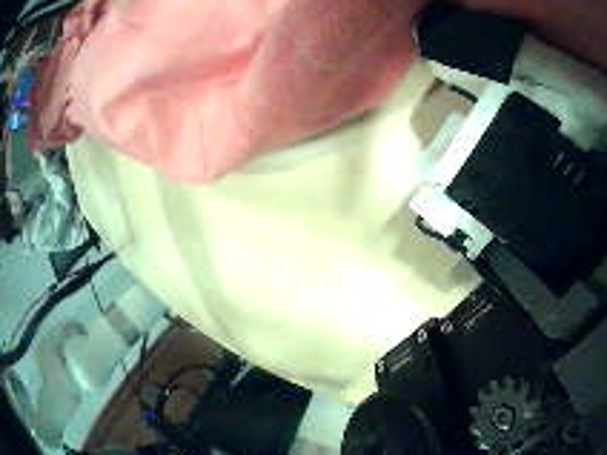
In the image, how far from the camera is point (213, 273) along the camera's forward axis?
0.680ft

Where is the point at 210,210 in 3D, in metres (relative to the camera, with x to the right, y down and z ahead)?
(-0.069, -0.012, 0.158)

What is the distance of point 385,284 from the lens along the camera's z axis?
118mm

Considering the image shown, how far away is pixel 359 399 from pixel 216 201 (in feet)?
0.99

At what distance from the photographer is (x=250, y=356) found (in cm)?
30.9

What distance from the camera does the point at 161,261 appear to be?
0.27 meters

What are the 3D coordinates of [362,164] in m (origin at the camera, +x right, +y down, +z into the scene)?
(0.025, -0.028, 0.089)

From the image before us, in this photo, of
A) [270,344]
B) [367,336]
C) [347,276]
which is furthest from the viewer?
[270,344]

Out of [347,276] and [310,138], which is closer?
[310,138]

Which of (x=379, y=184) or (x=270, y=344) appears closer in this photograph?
(x=379, y=184)

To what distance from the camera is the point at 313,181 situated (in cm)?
10.5

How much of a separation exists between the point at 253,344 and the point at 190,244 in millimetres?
158

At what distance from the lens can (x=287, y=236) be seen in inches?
5.23

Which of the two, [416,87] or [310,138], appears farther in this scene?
[310,138]

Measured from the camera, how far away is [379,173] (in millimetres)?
87

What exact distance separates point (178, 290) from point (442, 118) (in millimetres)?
355

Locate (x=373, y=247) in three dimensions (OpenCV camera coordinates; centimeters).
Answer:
(3.6, 1.1, 10.8)

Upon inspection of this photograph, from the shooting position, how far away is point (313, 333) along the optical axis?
0.604 ft

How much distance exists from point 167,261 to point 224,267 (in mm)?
126

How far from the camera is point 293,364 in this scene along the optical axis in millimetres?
254

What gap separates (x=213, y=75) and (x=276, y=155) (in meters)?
0.05

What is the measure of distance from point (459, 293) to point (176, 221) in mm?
231

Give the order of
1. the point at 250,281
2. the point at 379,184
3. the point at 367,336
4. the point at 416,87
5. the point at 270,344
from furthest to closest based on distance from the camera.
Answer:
1. the point at 270,344
2. the point at 250,281
3. the point at 367,336
4. the point at 379,184
5. the point at 416,87
